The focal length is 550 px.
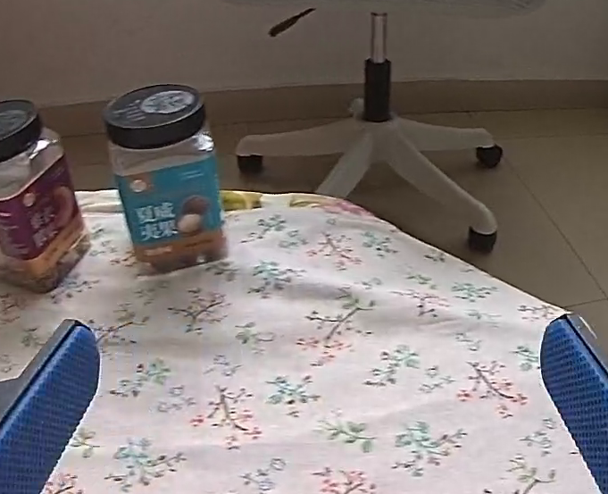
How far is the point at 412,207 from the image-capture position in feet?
3.471

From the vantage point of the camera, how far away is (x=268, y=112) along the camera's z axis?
1.392 m

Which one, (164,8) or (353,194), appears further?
(164,8)

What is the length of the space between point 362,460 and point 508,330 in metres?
0.178

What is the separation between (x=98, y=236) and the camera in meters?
0.573

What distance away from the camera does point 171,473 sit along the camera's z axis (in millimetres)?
360

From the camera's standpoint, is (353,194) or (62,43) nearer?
(353,194)

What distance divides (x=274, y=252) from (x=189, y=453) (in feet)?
0.756

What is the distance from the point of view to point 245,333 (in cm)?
46.4

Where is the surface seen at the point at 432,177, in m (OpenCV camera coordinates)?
(0.229, -0.122, 0.959)

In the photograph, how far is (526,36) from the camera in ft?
4.354

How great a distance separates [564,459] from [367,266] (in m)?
0.265

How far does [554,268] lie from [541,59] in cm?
75.5

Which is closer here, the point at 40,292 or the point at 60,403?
the point at 60,403

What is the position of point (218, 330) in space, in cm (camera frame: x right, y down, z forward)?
(-7.3, 7.2, 46.5)

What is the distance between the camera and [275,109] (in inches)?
54.62

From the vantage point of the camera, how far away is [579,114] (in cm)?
139.4

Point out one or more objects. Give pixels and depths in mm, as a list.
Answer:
- floral-clothed table (296, 386): 424 mm
